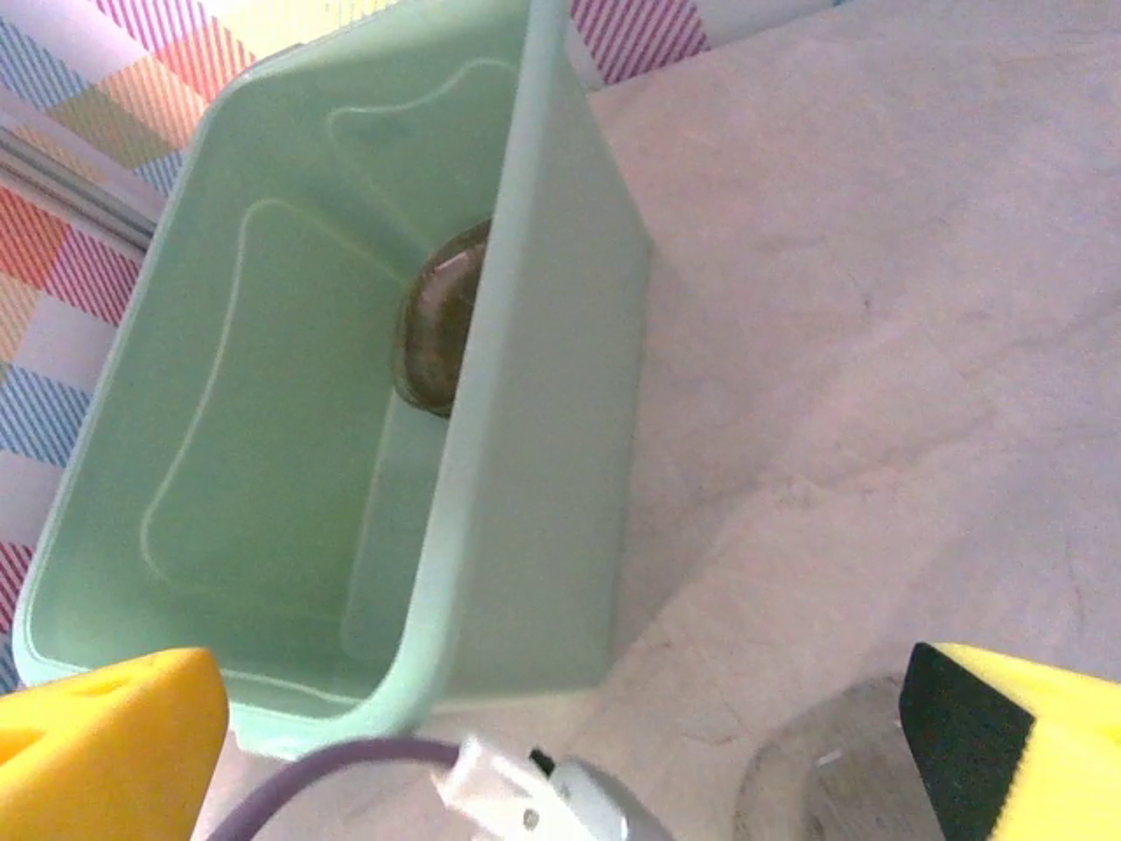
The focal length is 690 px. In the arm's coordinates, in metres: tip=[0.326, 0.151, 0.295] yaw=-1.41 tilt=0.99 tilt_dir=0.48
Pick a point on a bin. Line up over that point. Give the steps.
Bin: at (543, 456)
Spot straight below the gripper: (826, 734)
Offset right in the picture ≈ -0.080 m
Offset up in the picture ≈ 0.107 m
Picture right, in the arm's axes = (cos(yaw), sin(yaw)) = (cos(-1.41), sin(-1.41)) = (0.160, -0.987)
Picture up, in the arm's axes = (-sin(yaw), cos(yaw)) = (0.987, 0.160)
Move = offset right × picture right + offset up × picture up = -0.080 × (0.160, -0.987) + 0.107 × (0.987, 0.160) = (0.093, 0.096) m
Target = tip + move = (0.326, 0.151) + (0.093, 0.096) = (0.419, 0.247) m
Distance to move = √(0.093² + 0.096²) = 0.134 m
Lined up to begin with (within 0.02 m)? 0.134 ≥ 0.02, so no
